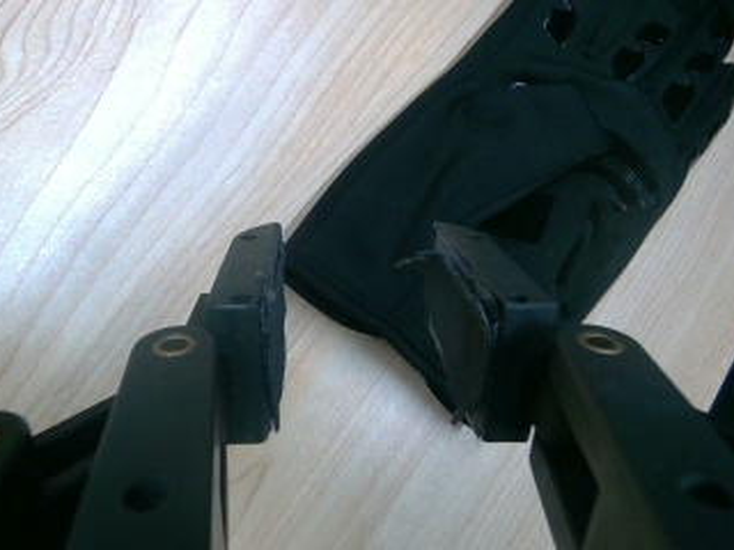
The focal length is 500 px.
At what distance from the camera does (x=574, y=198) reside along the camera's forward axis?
18.0cm

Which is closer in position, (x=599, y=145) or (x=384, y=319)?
(x=384, y=319)

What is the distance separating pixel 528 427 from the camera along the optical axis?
0.289 ft

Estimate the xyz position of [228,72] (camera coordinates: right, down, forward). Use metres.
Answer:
(-0.051, -0.075, 0.179)

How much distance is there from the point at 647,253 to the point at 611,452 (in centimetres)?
17.1

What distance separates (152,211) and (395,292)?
8.6cm

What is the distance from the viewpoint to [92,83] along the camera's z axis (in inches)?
6.53

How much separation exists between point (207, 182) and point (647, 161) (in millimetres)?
162

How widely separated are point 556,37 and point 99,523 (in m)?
0.215

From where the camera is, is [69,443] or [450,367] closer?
[69,443]

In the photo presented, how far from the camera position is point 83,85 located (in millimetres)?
165

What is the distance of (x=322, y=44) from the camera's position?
19.0cm

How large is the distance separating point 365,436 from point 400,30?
15.5 centimetres

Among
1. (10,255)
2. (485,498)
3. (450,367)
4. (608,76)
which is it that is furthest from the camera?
(608,76)

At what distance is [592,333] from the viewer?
81 mm

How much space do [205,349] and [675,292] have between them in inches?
7.78

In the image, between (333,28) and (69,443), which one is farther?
(333,28)

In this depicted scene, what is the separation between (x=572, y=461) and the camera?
7.5 cm

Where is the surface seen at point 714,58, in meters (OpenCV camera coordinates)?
(0.142, -0.089, 0.217)

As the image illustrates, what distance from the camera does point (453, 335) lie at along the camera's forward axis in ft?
0.320

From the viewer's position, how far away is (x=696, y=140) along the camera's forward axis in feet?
0.683

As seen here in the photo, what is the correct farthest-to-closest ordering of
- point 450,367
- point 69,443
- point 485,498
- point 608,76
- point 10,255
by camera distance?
point 608,76, point 485,498, point 10,255, point 450,367, point 69,443

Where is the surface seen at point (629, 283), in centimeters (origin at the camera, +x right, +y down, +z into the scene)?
(10.1, 0.3, 20.2)
